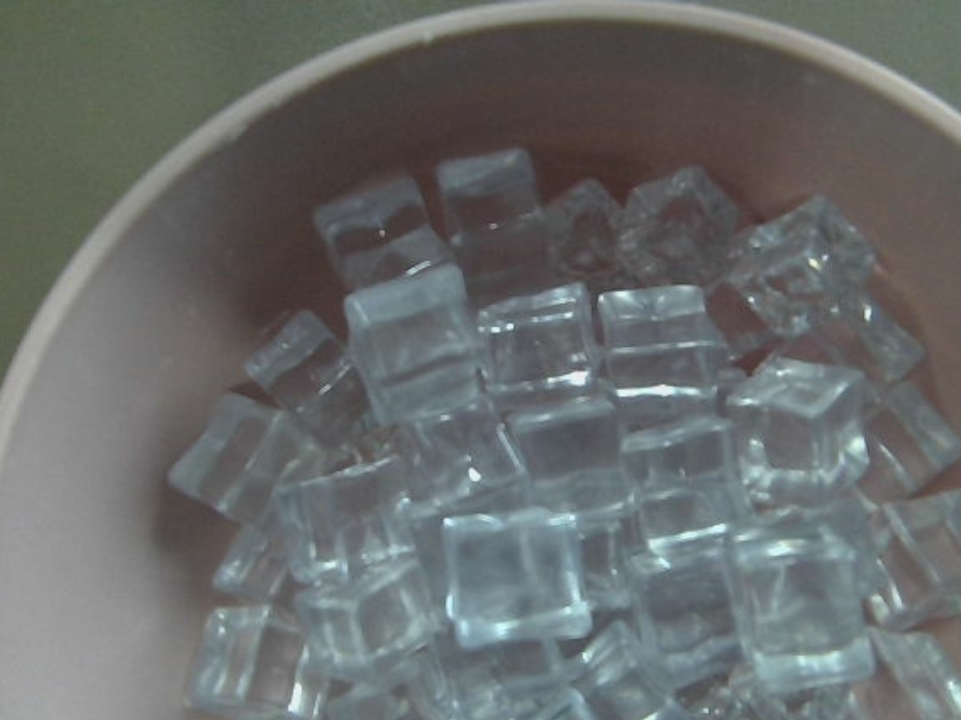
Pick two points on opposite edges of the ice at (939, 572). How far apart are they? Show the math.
Real size ≈ 2.6 cm
Opposite edges: (918, 501), (952, 614)
Size in the image = √((952 - 918)² + (614 - 501)²) = 118 px
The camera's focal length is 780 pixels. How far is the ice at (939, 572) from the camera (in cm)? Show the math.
Distance from the camera = focal length · real size / size in the image = 780 · 2.6 / 118 = 17.2 cm
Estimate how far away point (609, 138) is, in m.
0.15
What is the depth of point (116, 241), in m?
0.12
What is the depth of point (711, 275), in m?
0.17
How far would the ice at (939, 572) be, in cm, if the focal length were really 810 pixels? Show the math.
Distance from the camera = focal length · real size / size in the image = 810 · 2.6 / 118 = 17.8 cm
